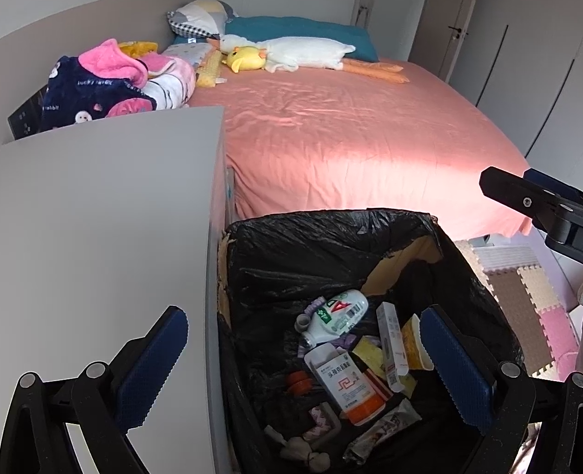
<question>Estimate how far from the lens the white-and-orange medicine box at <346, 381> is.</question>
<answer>About 40.6 centimeters.</answer>
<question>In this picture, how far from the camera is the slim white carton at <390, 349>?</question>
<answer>It's 42.8 centimeters away.</answer>
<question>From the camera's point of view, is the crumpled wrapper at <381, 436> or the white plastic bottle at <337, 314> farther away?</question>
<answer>The white plastic bottle, I'd say.</answer>
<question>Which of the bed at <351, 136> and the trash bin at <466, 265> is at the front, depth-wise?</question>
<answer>It's the trash bin.</answer>
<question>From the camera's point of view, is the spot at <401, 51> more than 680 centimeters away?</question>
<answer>No</answer>
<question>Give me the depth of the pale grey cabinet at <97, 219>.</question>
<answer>The pale grey cabinet at <97, 219> sits about 23.5 centimeters away.</answer>
